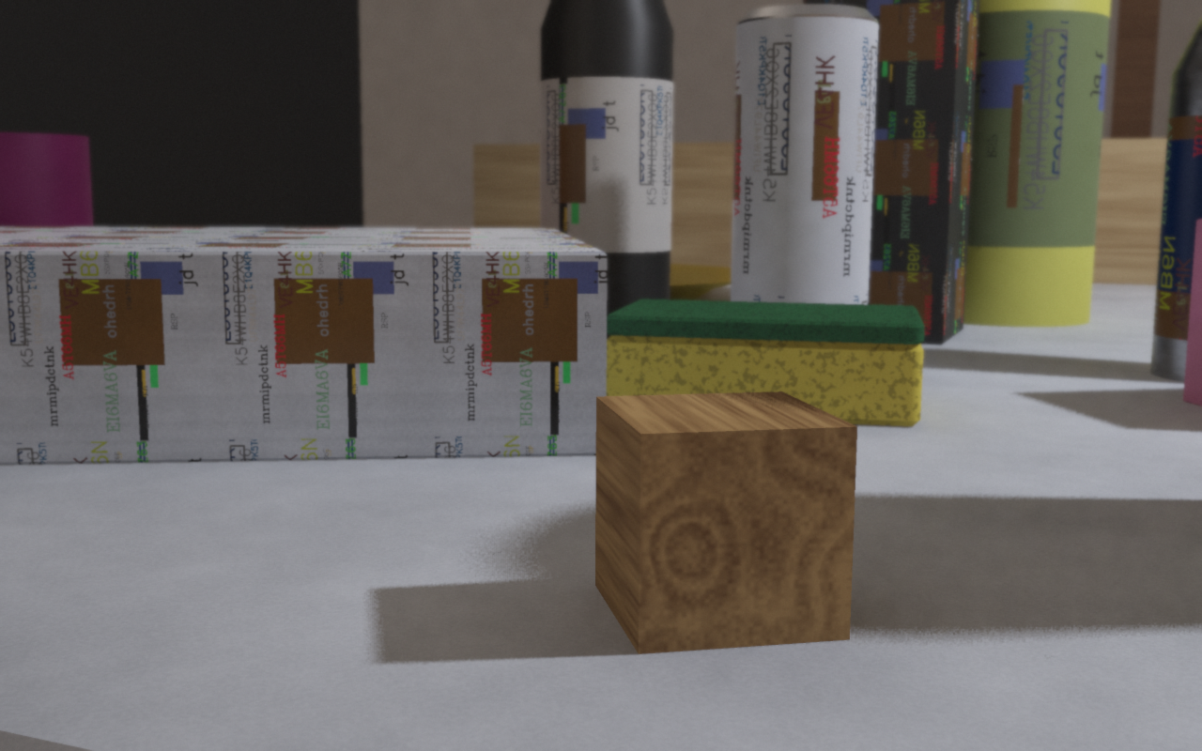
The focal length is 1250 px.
1. please estimate depth for the sponge located at (774, 354)
1) 36 cm 2) 19 cm
1
2. Tell me the distance between the camera and the can located at (803, 154).
1) 45 cm 2) 24 cm
1
3. depth check: the point at (916, 141) vs the cube located at (724, 519), which is farther
1) the point at (916, 141) 2) the cube located at (724, 519)
1
4. Of the two, the point at (472, 231) and the point at (441, 268), which is closest to the camera?
1) the point at (441, 268) 2) the point at (472, 231)
1
5. Tell me the distance between the camera and the point at (917, 22).
1) 54 cm 2) 176 cm 3) 30 cm 4) 97 cm
1
6. Distance of the point at (340, 522) from the lens?
1) 12 cm 2) 5 cm 3) 2 cm 4) 25 cm
4
